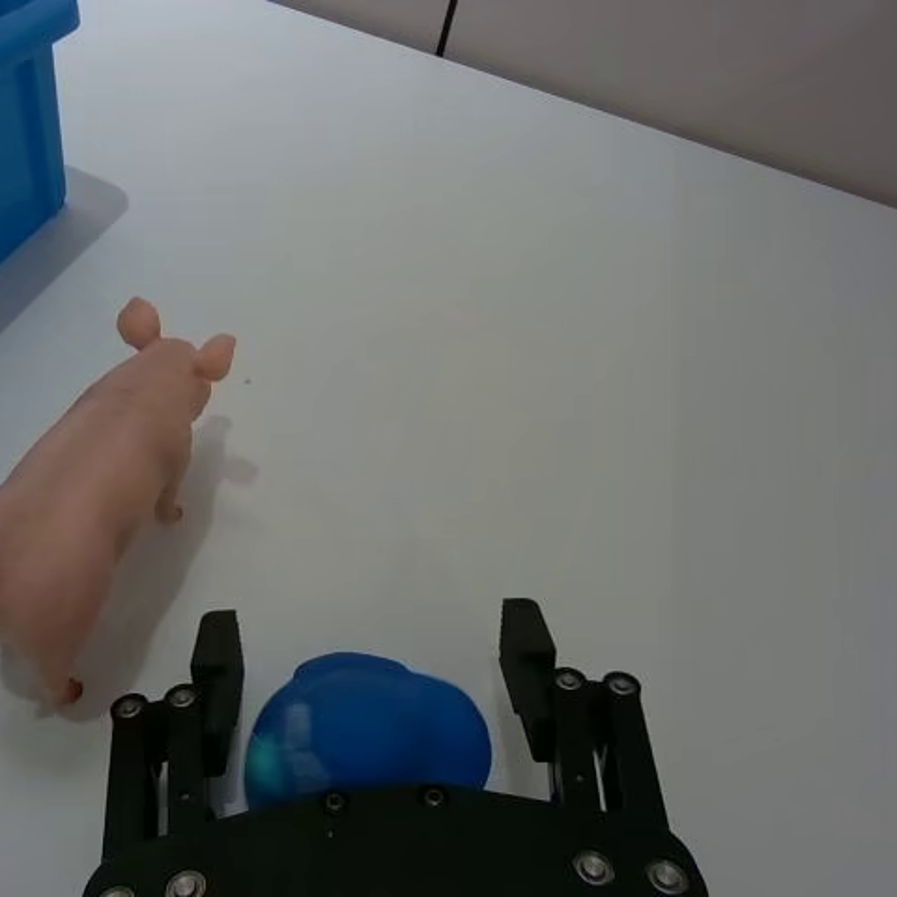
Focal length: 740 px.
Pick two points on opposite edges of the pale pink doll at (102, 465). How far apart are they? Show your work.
Physical size ≈ 8.0 cm
Endpoints: (3, 642), (174, 339)
Apparent size = sqrt((174 - 3)^2 + (642 - 339)^2) = 348 px
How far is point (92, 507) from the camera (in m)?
0.146
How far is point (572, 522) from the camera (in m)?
0.224
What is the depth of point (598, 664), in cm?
19.5
